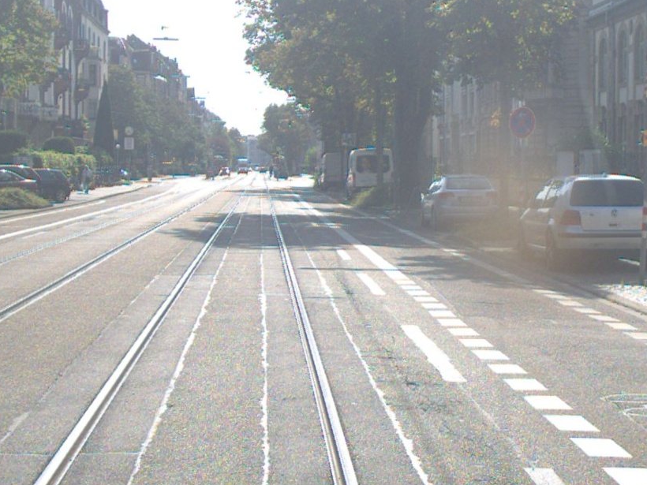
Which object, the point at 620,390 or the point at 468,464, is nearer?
the point at 468,464

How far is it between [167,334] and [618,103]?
1783 inches

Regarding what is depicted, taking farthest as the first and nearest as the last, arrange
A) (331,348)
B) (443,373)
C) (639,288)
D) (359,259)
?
(359,259)
(639,288)
(331,348)
(443,373)

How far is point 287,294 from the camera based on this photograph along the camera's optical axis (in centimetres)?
1480

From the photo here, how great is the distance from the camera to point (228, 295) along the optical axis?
14.8m

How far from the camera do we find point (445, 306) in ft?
45.4

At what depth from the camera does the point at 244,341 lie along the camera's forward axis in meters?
11.0

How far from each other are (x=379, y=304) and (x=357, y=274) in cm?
384

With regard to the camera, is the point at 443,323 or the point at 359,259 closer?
the point at 443,323

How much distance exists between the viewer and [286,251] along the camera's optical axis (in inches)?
897

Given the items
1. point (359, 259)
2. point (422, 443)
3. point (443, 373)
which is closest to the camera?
point (422, 443)

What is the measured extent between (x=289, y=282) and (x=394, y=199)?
31518 millimetres

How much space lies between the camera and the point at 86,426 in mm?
7429

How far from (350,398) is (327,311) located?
4869mm

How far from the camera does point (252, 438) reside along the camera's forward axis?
23.4 feet

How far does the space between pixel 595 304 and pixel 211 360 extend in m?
6.31

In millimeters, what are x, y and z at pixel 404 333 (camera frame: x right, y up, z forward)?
(743, -796, 11714)

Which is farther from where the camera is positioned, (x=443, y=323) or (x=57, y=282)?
(x=57, y=282)

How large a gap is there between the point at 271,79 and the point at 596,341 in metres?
68.1

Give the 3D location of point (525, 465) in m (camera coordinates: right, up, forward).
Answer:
(1.05, -1.11, 6.68)

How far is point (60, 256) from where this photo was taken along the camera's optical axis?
21.1 metres

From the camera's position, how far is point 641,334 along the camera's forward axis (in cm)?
1204

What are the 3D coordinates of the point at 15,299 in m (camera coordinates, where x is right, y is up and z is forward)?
(-3.41, -0.60, 14.30)
